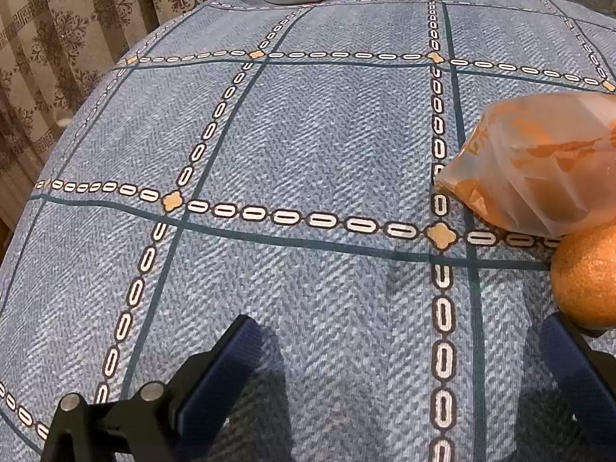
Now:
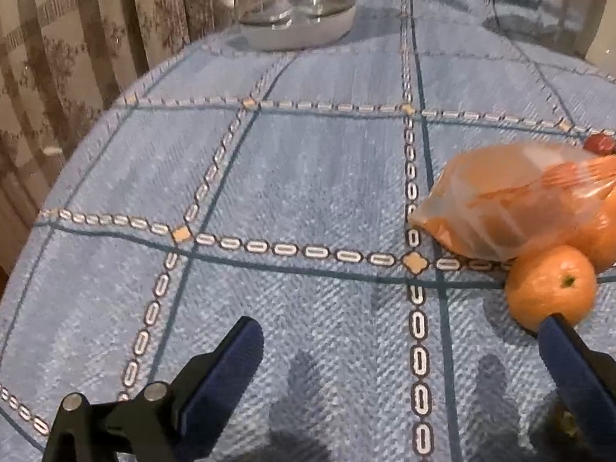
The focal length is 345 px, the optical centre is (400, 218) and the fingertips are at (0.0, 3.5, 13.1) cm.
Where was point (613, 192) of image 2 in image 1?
out of view
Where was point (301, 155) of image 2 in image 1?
[311, 107]
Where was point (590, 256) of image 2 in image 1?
out of view
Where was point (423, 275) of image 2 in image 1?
[452, 251]
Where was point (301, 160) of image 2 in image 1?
[311, 113]
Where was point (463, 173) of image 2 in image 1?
[508, 123]
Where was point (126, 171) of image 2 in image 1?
[120, 133]
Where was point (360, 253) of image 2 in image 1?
[375, 222]
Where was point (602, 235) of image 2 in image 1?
out of view
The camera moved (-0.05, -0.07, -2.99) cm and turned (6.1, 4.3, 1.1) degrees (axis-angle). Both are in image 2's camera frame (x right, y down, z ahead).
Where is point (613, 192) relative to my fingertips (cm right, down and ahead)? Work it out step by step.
Match in image 1: out of view, so can't triangulate
Depth by eye ≈ 15.9 cm
Right of the camera ≈ 11.5 cm
Down from the camera ≈ -1.4 cm
From the fingertips = (right, down, depth) - fingertips = (11.5, -1.4, 15.9) - (0.0, 3.5, 13.1) = (11.5, -4.9, 2.8) cm
Would the fingertips close on that exact spot? no
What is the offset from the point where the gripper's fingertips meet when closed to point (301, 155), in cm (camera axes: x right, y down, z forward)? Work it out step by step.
Match in image 1: (311, 107)
Lens distortion: small
With the camera's turn undone = (311, 107) rotated by (-6.1, -4.3, -1.1) degrees = (284, 146)
Parallax in x = 284 - 301 = -17 px
Pixels from centre = 284 - 400 = -116 px
Depth = (focal length * move right - pixels from centre * move ahead) / parallax = (345 * (-0.05) - (-116) * (-2.99)) / (-17) = (-17.25 - 346.84) / (-17) = -364.09 / (-17) = 21.4 cm
Right of the camera ≈ -6.4 cm
Down from the camera ≈ -4.1 cm
From the fingertips = (right, down, depth) - fingertips = (-6.4, -4.1, 21.4) - (0.0, 3.5, 13.1) = (-6.4, -7.6, 8.3) cm
Would the fingertips close on that exact spot? no
